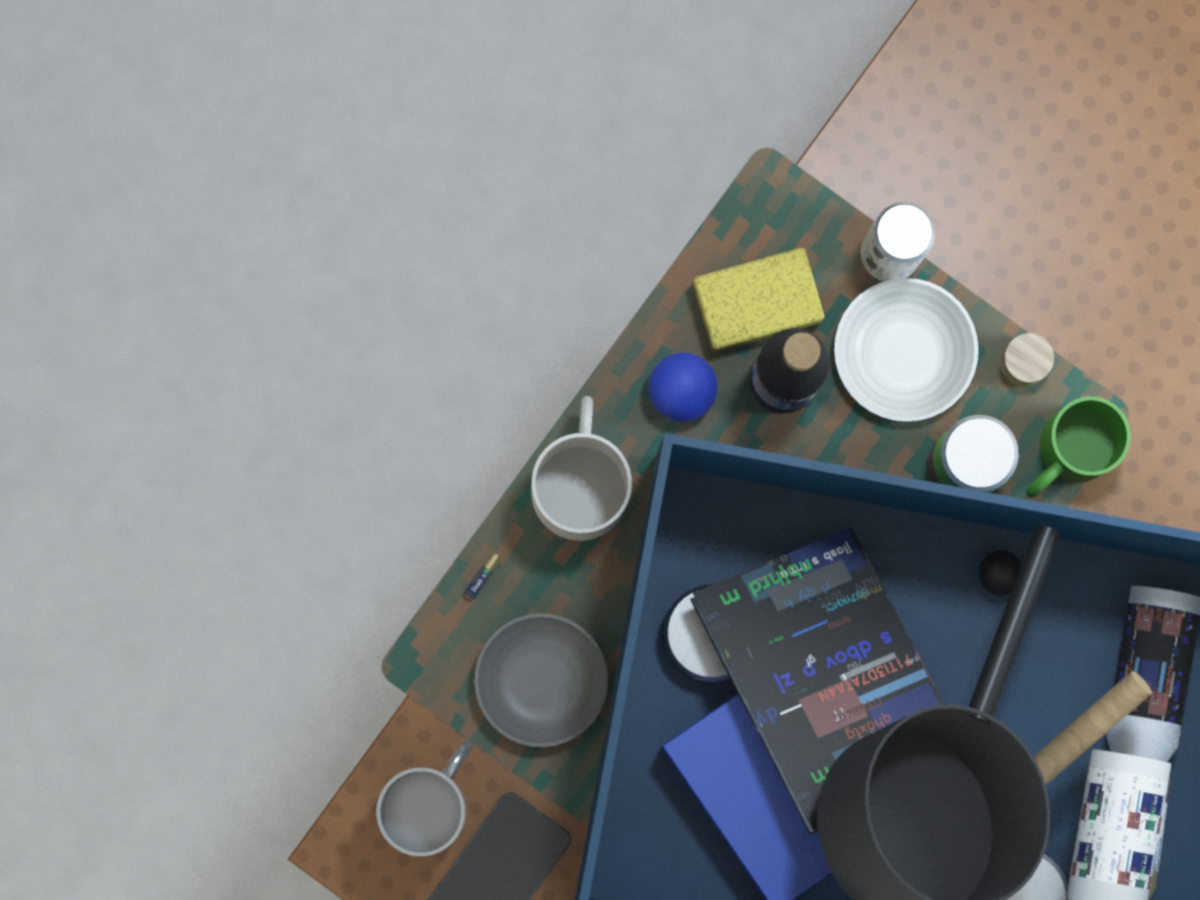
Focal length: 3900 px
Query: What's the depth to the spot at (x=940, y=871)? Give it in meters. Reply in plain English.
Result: Approximately 3.27 m.
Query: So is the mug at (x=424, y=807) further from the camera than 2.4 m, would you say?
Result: Yes
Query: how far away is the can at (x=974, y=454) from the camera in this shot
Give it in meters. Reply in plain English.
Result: I'd say 3.33 m.
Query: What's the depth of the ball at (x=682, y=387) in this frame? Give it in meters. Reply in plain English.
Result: Around 3.39 m.
